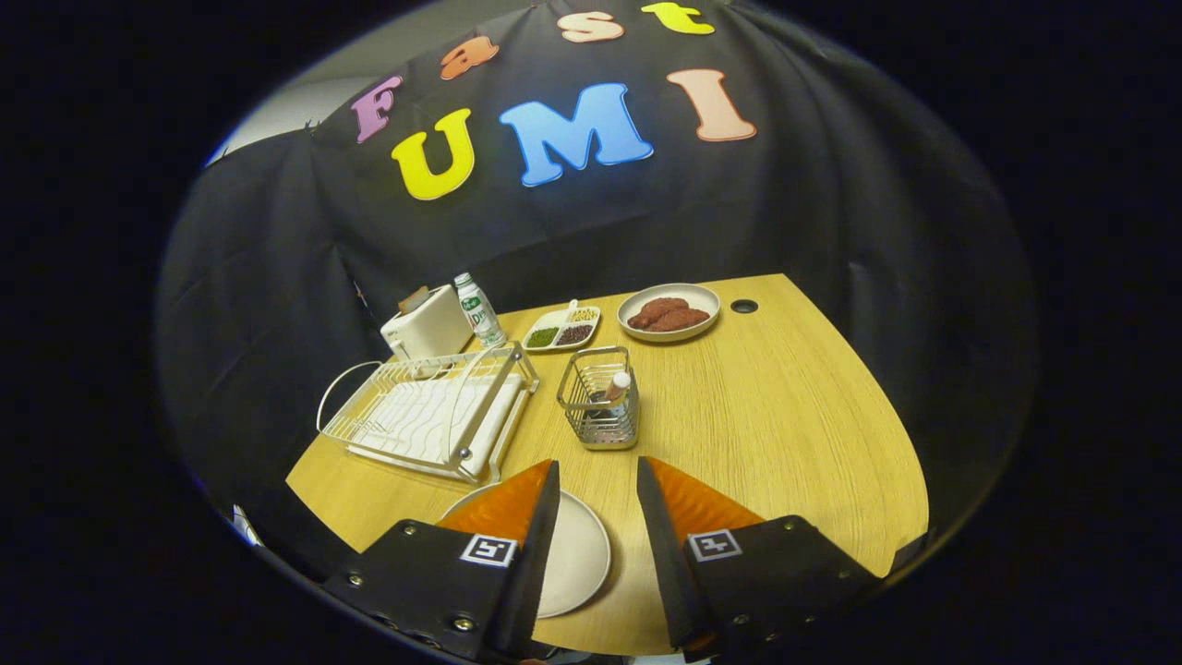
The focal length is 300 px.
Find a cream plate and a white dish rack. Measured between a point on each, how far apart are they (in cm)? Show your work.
Cream plate: pixel (699, 296), depth ≈ 60.7 cm
White dish rack: pixel (428, 414), depth ≈ 47.6 cm
Gap across the image ≈ 58.3 cm
Depth gap = 60.7 − 47.6 = 13.1 cm
Distance = √(gap across the image² + depth gap²) = √(58.3² + 13.1²) = 59.8 cm
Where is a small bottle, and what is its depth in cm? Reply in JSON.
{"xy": [474, 301], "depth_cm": 59.5}
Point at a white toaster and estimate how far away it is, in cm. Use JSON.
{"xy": [428, 333], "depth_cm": 58.2}
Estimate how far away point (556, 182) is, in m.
0.666
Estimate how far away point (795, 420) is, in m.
0.300
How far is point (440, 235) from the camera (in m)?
0.777
